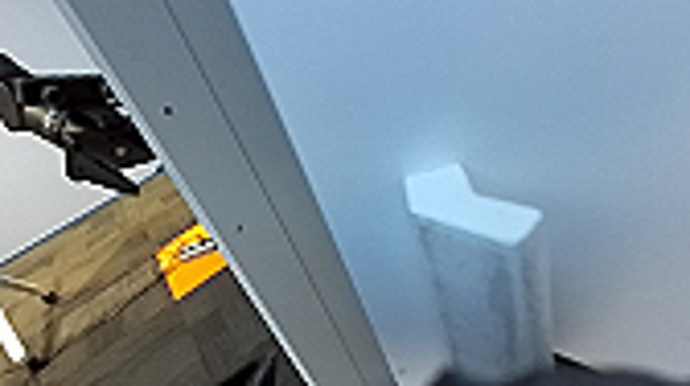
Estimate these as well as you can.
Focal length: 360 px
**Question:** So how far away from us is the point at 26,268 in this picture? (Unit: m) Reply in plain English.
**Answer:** 2.67 meters, roughly.

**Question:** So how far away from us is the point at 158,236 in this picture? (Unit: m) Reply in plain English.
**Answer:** 2.41 meters, roughly.

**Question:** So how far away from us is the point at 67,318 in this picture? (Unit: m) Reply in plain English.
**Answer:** 2.00 meters, roughly.

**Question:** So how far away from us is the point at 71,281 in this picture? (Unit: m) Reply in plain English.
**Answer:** 2.31 meters, roughly.

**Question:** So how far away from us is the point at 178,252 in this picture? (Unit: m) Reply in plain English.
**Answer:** 2.15 meters, roughly.

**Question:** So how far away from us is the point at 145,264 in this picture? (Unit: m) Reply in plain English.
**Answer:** 2.18 meters, roughly.

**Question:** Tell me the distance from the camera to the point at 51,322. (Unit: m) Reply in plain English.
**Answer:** I'd estimate 2.02 meters.

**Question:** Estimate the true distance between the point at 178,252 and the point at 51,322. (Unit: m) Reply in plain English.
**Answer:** 0.79 meters or so.

